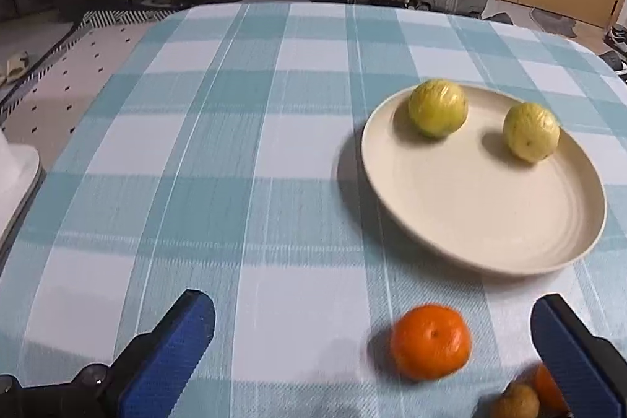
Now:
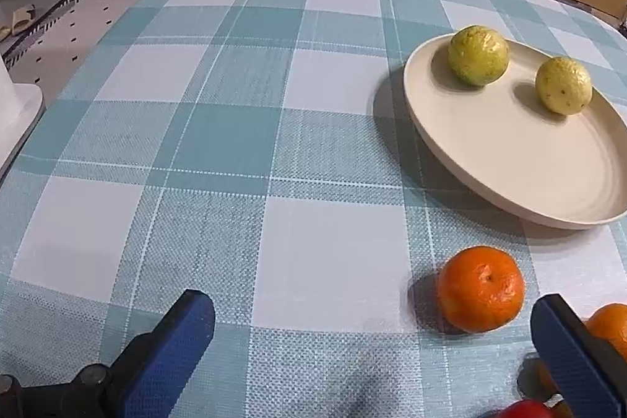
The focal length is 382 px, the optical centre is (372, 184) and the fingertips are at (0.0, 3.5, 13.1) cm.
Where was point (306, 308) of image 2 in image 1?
[277, 363]
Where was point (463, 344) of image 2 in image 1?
[419, 390]
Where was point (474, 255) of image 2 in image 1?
[422, 314]
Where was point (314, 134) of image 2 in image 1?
[283, 201]
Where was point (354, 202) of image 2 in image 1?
[319, 265]
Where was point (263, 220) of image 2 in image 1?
[238, 286]
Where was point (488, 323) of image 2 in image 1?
[435, 374]
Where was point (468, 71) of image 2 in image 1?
[428, 126]
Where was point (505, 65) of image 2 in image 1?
[464, 116]
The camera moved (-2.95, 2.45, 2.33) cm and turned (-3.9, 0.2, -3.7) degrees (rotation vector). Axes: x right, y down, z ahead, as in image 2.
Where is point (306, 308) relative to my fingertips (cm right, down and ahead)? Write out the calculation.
Same point in image 1: (277, 363)
Lens distortion: too large to triangulate
Estimated depth ≈ 19.0 cm
Right of the camera ≈ -3.5 cm
Down from the camera ≈ 6.4 cm
From the fingertips = (right, down, depth) − fingertips = (-3.5, 6.4, 19.0) − (0.0, 3.5, 13.1) = (-3.5, 2.9, 5.9) cm
Between the fingers? no
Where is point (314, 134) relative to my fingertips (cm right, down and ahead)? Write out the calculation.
Same point in image 1: (283, 201)
Lens distortion: small
Without the rotation = (283, 201) rotated by (3.9, -0.2, 3.7) degrees = (282, 169)
Disparity in y = 169 − 134 = 35 px
Pixels from centre = 169 − 184 = -15 px
Depth = (focal length × move down − pixels from centre × move ahead) ÷ disparity = (382 × 2.45 − (-15) × 2.33) ÷ 35 = (935.9 − (-34.95)) ÷ 35 = 970.85 ÷ 35 = 27.7 cm
Right of the camera = (x − centre x) × depth ÷ focal length = (314 − 372) × 27.7 ÷ 382 = -4.2 cm
Down from the camera = (y − centre y) × depth ÷ focal length = (134 − 184) × 27.7 ÷ 382 = -3.6 cm
From the fingertips = (right, down, depth) − fingertips = (-4.2, -3.6, 27.7) − (0.0, 3.5, 13.1) = (-4.2, -7.1, 14.6) cm
Between the fingers? no
